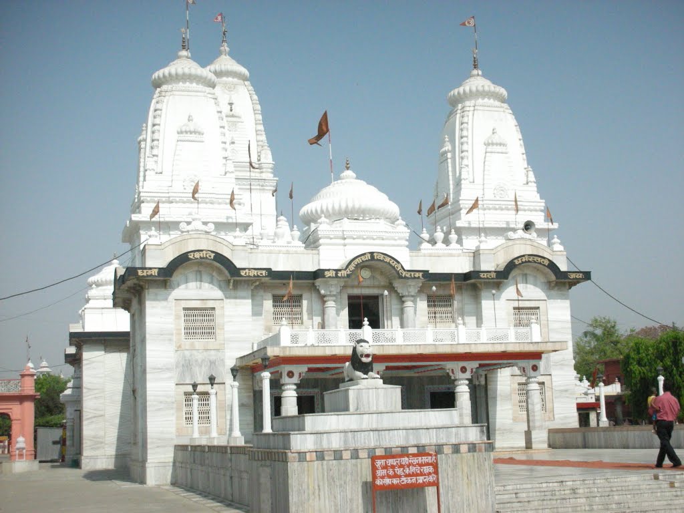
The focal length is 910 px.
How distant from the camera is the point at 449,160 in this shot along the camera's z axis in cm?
4578

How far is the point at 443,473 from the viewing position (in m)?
16.3

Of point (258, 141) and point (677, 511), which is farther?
point (258, 141)

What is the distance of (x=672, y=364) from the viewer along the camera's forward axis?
47906 millimetres

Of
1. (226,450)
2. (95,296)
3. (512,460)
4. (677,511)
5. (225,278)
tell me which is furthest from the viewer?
(95,296)

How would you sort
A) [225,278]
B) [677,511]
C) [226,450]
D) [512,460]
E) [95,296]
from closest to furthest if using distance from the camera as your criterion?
[677,511] → [226,450] → [512,460] → [225,278] → [95,296]

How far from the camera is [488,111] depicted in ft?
149

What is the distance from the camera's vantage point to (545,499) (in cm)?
1781

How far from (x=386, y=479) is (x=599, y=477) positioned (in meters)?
5.59

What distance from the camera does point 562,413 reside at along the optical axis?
117ft

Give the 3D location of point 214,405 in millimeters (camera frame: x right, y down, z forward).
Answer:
(-4118, 4784, 29438)

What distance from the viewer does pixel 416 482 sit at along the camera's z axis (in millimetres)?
15914

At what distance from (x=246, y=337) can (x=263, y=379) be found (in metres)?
7.42

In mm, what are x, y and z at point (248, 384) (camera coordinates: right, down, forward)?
(-3432, 4677, 33438)

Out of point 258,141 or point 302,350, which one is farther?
point 258,141

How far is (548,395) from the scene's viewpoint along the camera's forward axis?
3588cm

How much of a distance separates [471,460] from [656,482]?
14.9 feet

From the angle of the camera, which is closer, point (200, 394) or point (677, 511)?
point (677, 511)

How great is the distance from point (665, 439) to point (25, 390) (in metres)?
39.9

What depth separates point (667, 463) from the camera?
21188 millimetres

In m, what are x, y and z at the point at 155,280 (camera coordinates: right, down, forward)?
(-6.65, 0.87, 32.59)

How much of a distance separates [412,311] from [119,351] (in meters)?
14.8

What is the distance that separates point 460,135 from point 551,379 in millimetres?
14313
